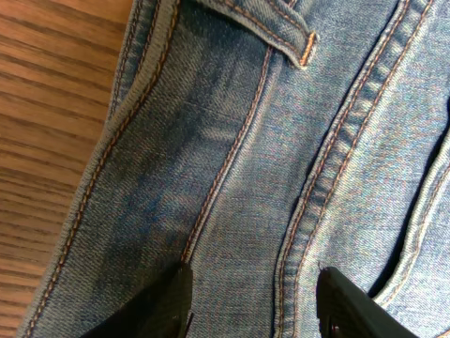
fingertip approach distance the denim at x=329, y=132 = 5 centimetres
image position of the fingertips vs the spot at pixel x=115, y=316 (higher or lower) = higher
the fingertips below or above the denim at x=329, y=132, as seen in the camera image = below
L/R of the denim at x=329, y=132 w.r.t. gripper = right
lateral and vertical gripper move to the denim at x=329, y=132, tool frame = 3 centimetres right / 3 centimetres up
